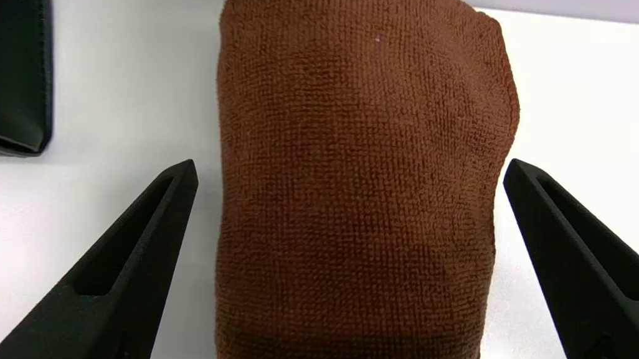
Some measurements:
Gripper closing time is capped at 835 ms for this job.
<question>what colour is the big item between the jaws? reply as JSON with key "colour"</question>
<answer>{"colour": "brown"}</answer>
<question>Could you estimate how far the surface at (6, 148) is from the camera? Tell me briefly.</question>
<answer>Along the camera's viewing axis, the surface at (6, 148) is 12.8cm out.</answer>
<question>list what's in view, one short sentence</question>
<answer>A ribbed piece of folded or rolled fabric, two gripper fingers, and part of a dark object at the upper left.</answer>
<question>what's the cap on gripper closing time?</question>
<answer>835 ms</answer>
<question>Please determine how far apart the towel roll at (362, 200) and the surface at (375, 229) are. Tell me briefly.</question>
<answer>The Euclidean distance from the towel roll at (362, 200) to the surface at (375, 229) measures 0.7cm.</answer>
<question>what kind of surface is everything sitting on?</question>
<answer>It's a plain, smooth white surface.</answer>
